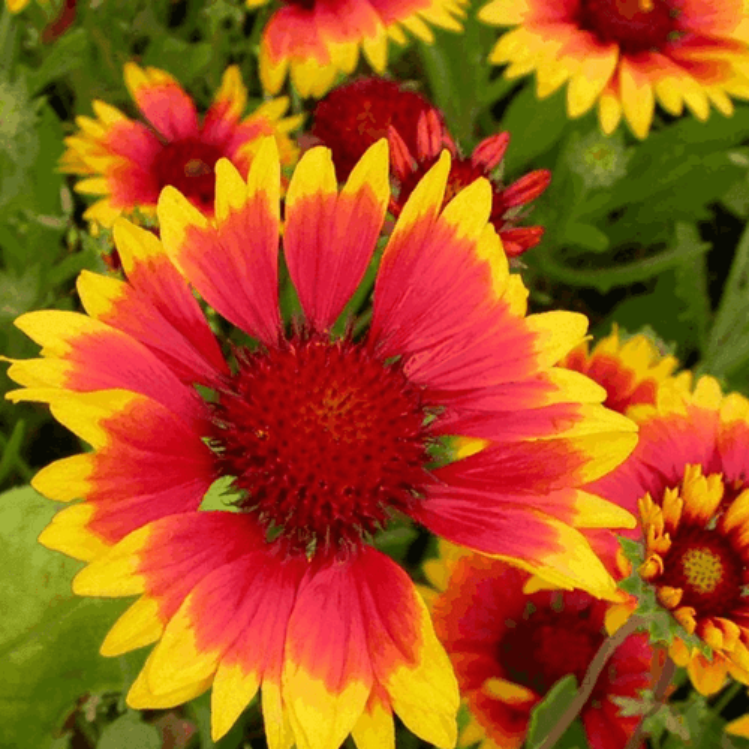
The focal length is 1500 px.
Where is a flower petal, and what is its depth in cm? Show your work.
Location: (232, 243)
Endpoints: (225, 161), (240, 327)
Size in pixels = sqrt((240 - 225)^2 + (327 - 161)^2) = 167 px
Physical size ≈ 2.0 cm
Depth = focal length * physical size / size in pixels = 1500 * 2.0 / 167 = 18.0 cm
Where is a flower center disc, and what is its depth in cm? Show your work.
Location: (321, 441)
Endpoints: (234, 378), (411, 504)
Size in pixels = sqrt((411 - 234)^2 + (504 - 378)^2) = 217 px
Physical size ≈ 2.6 cm
Depth = focal length * physical size / size in pixels = 1500 * 2.6 / 217 = 18.0 cm
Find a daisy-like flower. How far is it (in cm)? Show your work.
Location: (315, 444)
Endpoints: (216, 736), (445, 156)
Size in pixels = sqrt((445 - 216)^2 + (736 - 156)^2) = 624 px
Physical size ≈ 7.4 cm
Depth = focal length * physical size / size in pixels = 1500 * 7.4 / 624 = 17.8 cm
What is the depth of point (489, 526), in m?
0.17
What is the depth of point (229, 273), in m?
0.18
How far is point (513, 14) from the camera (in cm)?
25.0
